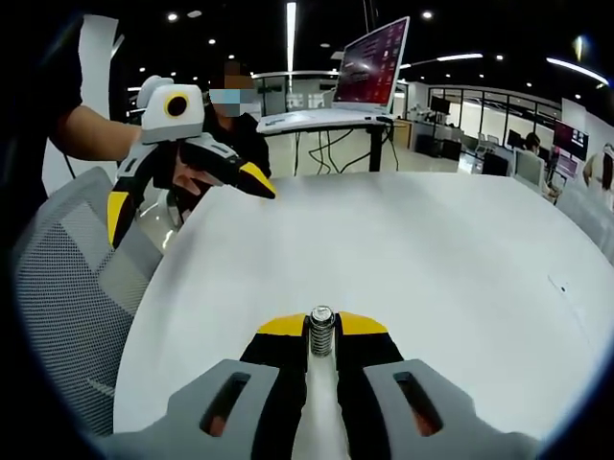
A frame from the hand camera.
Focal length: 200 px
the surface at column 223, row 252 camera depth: 24.6 centimetres
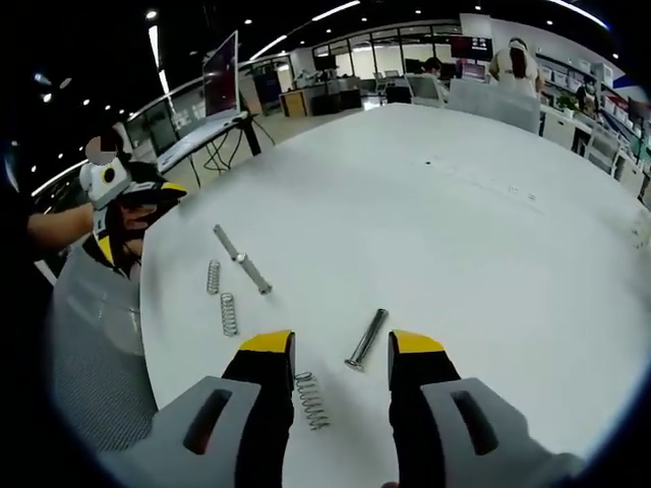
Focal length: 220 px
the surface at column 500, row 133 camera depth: 48.7 centimetres
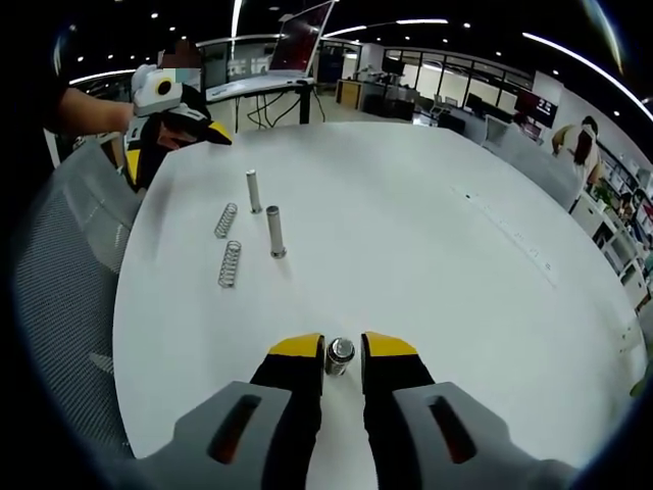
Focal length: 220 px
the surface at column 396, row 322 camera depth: 17.6 centimetres
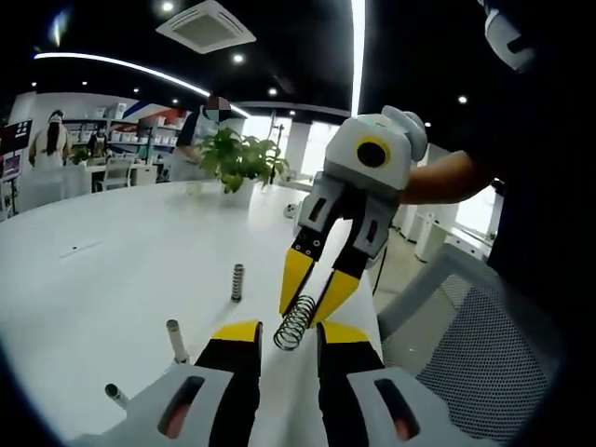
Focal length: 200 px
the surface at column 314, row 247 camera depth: 14.9 centimetres
